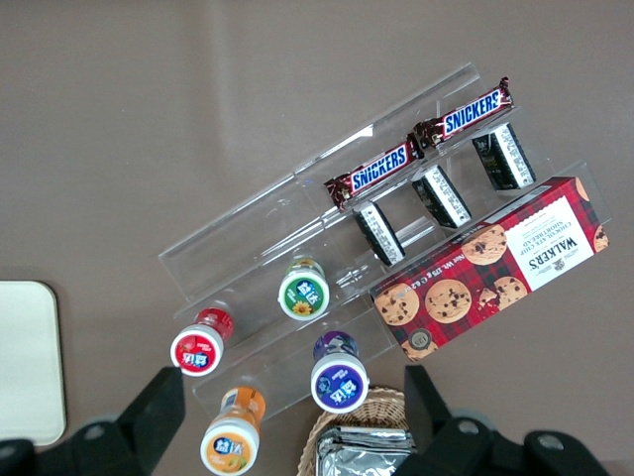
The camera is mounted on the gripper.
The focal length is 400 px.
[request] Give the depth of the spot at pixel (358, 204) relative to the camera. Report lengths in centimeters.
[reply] ~44.4 centimeters
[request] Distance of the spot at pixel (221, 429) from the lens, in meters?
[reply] ~0.402 meters
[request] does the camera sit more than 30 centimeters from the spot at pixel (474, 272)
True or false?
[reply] true
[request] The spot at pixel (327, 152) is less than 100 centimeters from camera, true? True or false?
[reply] true
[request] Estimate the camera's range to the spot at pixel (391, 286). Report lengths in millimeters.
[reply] ~439 millimeters
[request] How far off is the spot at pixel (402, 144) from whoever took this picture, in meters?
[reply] ~0.463 meters
